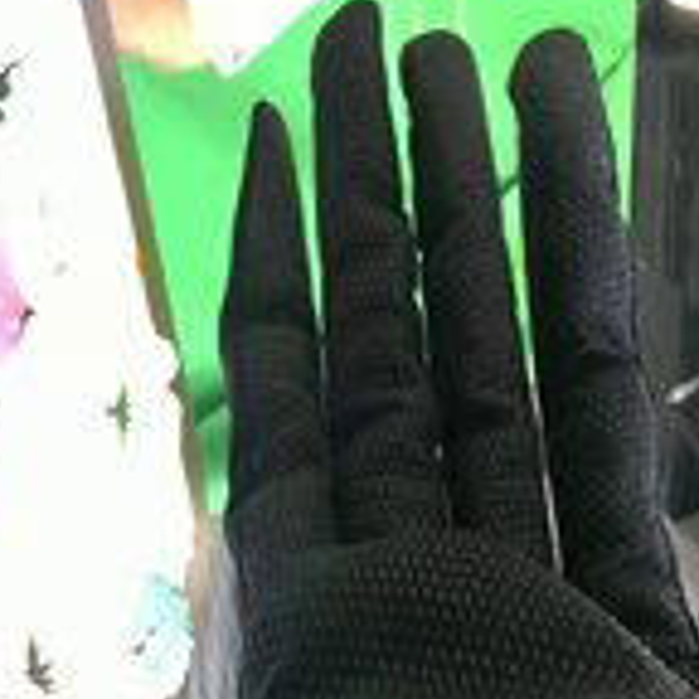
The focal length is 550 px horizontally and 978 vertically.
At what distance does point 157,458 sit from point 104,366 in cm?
5.2

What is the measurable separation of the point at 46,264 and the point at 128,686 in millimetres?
150

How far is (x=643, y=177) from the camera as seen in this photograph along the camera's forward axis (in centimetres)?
257.8

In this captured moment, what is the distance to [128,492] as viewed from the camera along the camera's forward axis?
0.376m

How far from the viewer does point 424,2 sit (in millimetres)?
1215

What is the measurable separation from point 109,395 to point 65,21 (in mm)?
140

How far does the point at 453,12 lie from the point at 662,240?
6.054 ft

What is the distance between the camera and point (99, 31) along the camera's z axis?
442 millimetres

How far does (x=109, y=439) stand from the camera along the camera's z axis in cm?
36.5

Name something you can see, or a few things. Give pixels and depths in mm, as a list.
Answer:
- pale blue flower (162, 633): 365 mm

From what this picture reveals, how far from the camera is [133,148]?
482 mm

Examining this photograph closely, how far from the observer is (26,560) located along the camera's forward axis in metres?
0.275

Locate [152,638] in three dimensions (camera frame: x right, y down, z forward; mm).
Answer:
(-122, 102, 367)

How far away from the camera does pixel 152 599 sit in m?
0.368

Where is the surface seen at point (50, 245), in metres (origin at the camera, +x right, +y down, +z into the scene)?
(-0.148, -0.030, 0.300)
